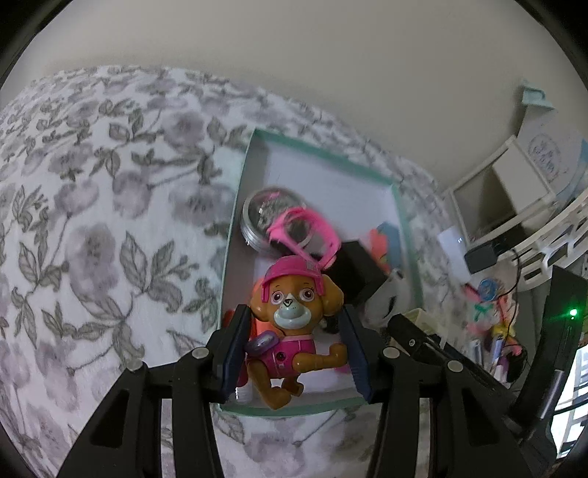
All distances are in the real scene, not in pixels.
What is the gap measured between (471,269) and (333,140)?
35.4 cm

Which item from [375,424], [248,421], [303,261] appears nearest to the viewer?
[303,261]

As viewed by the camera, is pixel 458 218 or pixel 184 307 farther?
pixel 458 218

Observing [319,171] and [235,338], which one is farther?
[319,171]

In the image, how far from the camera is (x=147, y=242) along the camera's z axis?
0.174 m

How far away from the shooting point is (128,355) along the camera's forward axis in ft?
0.430

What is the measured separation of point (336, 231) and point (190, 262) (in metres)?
0.166

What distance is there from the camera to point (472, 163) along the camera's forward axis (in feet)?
1.450

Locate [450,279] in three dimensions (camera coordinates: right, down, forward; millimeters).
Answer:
(293, 51, 343)

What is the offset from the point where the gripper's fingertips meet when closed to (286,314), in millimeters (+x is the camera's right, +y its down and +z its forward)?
(-2, -7, -33)

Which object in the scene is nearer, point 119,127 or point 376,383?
point 376,383

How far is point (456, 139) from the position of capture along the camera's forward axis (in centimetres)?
39.8

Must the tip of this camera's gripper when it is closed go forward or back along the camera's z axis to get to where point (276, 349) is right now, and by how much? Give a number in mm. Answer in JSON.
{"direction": "back", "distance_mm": 35}

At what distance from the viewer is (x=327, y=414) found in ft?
0.570

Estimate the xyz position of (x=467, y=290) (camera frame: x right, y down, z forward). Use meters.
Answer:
(0.373, 0.081, 0.371)

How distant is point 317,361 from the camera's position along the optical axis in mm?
92

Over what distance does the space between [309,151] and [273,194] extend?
0.366ft

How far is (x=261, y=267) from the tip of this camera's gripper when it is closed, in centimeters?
8.5

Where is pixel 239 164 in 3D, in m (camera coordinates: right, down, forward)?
(-0.064, -0.106, 0.251)

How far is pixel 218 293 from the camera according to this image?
185 millimetres

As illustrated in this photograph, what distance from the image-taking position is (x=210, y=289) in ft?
0.603

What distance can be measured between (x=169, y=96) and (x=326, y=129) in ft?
0.916

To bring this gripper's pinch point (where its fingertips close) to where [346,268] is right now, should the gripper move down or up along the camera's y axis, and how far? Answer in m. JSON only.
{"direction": "up", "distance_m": 0.020}

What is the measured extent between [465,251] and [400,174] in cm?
21.0

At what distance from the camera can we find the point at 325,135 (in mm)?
352

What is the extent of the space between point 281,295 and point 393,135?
0.500m

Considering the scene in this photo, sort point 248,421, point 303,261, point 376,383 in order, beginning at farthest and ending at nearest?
point 248,421, point 303,261, point 376,383
